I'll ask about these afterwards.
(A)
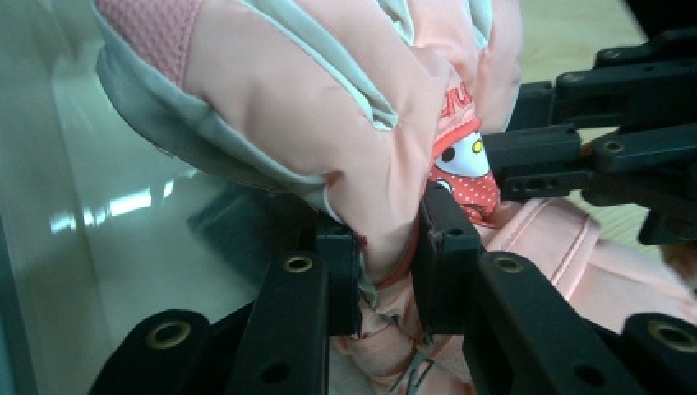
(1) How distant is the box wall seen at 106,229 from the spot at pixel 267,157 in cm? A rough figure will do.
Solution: Looks like 13 centimeters.
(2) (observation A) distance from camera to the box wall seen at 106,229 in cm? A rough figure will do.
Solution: The depth is 16 centimeters.
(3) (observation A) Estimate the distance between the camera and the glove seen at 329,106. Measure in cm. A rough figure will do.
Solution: The glove seen at 329,106 sits about 7 centimeters away.
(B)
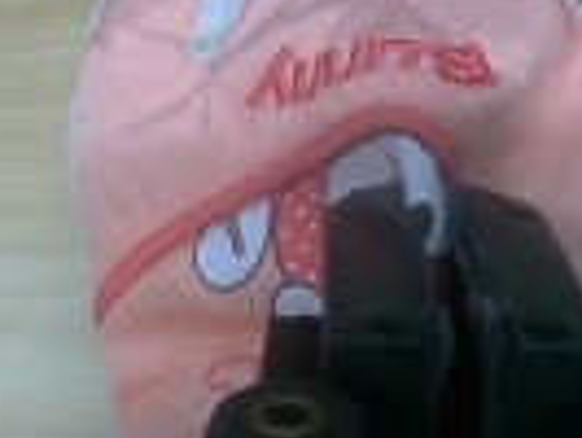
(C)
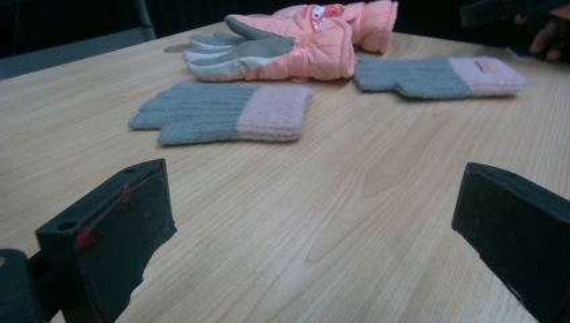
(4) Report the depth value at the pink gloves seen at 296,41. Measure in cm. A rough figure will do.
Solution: Roughly 32 centimeters.
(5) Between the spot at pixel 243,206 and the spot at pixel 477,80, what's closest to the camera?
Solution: The spot at pixel 243,206 is closest.
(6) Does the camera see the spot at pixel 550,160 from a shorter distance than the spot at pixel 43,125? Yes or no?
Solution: yes
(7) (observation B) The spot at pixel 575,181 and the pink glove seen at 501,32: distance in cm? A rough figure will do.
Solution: Around 2 centimeters, point to point.
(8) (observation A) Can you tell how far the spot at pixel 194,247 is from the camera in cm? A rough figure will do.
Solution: Approximately 17 centimeters.
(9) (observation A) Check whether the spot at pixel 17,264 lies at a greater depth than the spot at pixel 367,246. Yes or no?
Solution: yes
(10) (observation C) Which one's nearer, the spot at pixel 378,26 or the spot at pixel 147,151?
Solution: The spot at pixel 147,151 is nearer.
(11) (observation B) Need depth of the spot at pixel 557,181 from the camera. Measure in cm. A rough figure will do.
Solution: 13 centimeters.
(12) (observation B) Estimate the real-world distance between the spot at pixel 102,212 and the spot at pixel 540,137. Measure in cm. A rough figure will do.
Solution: Best guess: 6 centimeters.
